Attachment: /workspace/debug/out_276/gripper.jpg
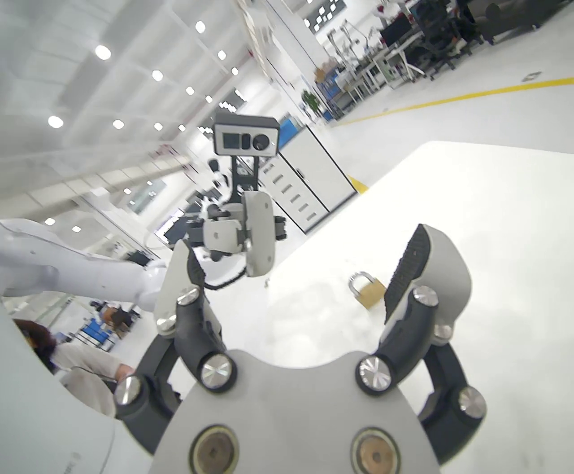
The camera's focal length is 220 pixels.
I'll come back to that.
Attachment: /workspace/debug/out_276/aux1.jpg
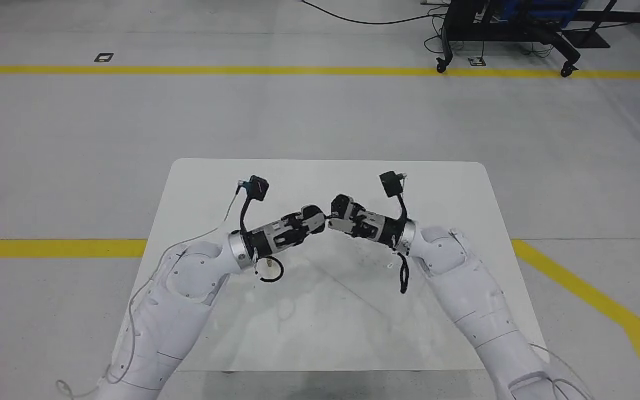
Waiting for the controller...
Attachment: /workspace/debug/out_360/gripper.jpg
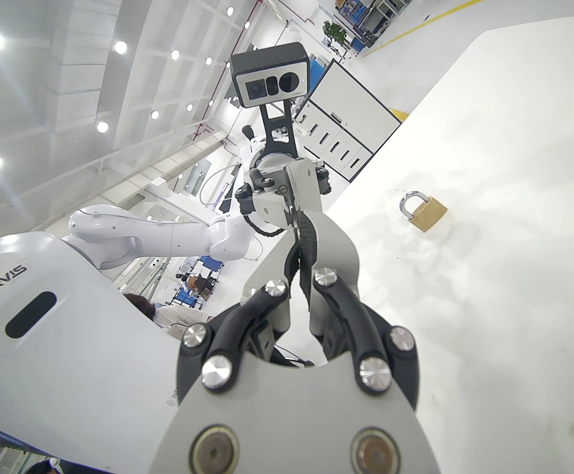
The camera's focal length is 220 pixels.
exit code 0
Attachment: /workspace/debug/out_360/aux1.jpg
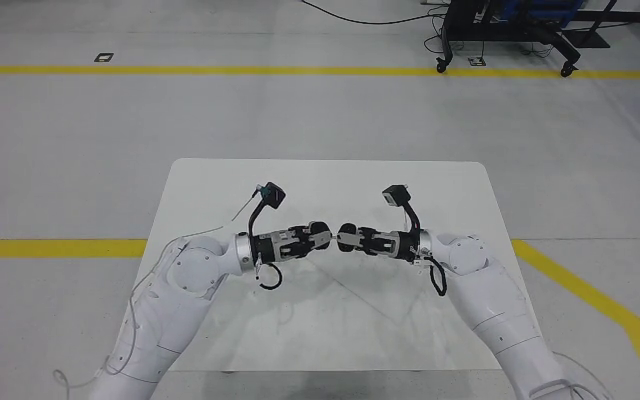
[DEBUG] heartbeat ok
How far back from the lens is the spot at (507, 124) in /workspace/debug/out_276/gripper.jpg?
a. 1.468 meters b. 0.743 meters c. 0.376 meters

a

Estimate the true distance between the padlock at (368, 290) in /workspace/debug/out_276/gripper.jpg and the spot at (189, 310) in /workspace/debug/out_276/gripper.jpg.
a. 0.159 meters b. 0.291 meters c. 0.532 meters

b

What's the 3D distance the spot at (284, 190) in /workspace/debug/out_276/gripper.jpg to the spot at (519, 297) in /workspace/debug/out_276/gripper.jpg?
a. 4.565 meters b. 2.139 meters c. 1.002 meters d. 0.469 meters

b

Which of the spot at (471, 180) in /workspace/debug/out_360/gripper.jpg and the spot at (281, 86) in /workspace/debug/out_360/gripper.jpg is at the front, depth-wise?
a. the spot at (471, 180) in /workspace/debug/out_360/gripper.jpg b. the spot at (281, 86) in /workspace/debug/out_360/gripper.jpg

b

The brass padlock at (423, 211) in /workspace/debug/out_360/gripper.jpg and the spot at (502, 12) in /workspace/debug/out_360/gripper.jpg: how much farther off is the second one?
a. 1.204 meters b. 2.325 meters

a

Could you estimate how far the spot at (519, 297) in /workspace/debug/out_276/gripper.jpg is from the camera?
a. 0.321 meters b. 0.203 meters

b

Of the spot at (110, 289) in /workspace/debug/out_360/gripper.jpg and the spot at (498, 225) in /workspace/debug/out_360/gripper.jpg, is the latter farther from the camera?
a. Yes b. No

b

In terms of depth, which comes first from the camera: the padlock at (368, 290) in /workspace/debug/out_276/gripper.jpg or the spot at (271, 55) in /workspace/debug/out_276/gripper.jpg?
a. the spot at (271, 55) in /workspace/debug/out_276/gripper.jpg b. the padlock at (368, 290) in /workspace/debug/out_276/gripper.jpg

b

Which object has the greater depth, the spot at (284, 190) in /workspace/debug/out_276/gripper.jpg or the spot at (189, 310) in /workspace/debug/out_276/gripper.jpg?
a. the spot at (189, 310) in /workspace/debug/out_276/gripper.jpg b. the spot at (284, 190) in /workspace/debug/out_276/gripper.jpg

b

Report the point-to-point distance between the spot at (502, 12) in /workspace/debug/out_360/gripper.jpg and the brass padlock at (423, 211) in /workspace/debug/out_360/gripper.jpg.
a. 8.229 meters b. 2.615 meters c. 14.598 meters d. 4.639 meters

b

